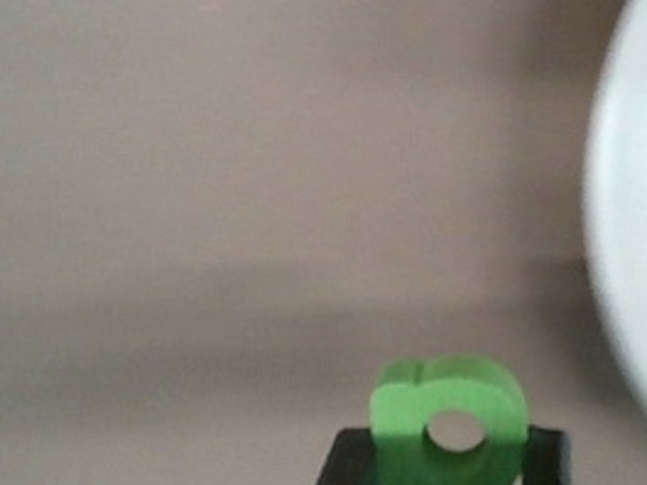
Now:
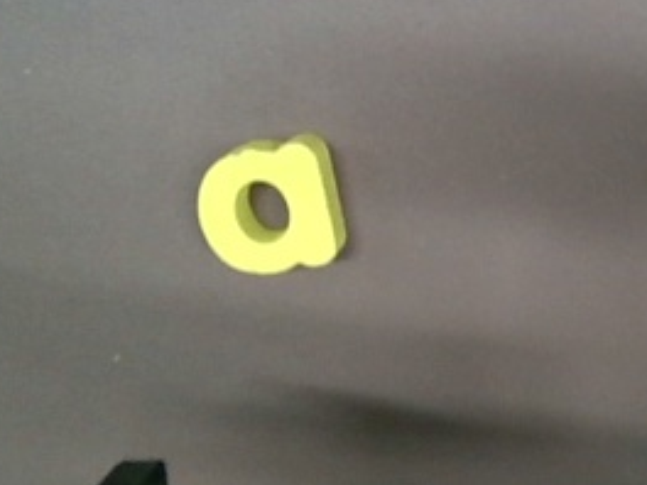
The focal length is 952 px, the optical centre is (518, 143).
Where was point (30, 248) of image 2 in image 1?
out of view
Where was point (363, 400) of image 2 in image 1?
out of view
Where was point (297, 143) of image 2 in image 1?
out of view
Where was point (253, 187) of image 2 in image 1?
out of view
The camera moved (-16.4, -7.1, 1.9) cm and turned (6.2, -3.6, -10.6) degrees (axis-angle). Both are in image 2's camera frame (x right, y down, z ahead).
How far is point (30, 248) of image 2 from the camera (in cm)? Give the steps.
Same point in image 1: out of view, so can't triangulate
Estimated depth ≈ 19.0 cm
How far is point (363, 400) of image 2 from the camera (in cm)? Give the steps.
Same point in image 1: out of view, so can't triangulate
Estimated depth ≈ 19.4 cm
